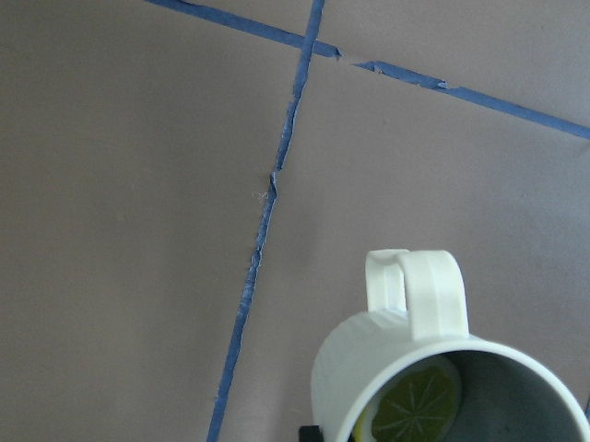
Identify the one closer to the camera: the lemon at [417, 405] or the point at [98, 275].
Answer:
the lemon at [417, 405]
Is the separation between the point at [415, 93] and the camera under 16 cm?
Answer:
nope
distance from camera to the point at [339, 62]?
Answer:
35.0 cm
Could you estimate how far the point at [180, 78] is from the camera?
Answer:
32.9 cm
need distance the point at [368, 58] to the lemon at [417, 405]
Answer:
26.7 cm
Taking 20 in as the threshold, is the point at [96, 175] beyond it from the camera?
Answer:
nope
